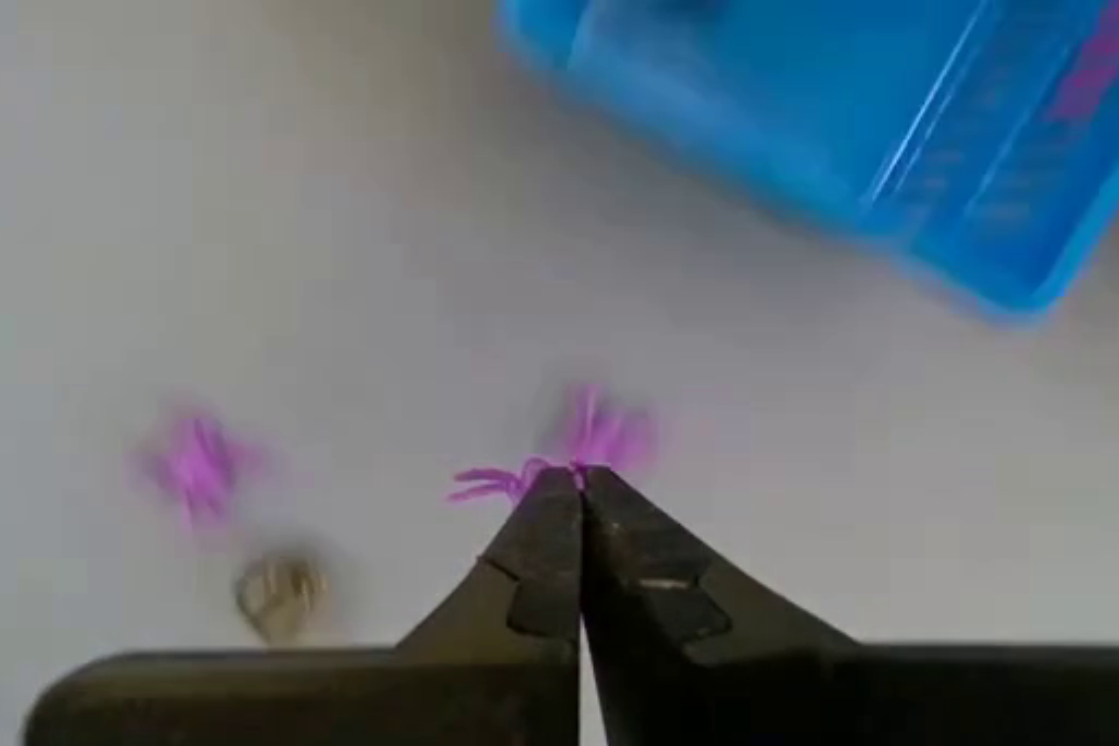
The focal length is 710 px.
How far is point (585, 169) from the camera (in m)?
0.171
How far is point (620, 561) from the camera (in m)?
0.075
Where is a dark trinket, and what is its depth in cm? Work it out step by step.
Pixel: (280, 590)
Edge pixels: (255, 629), (305, 549)
Apparent size = sqrt((305 - 255)^2 + (629 - 549)^2) = 94 px
Actual size: about 2.4 cm
Distance = focal length * actual size / apparent size = 710 * 2.4 / 94 = 18.1 cm
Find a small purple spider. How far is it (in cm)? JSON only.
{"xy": [585, 432], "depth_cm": 18.1}
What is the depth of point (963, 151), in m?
0.157
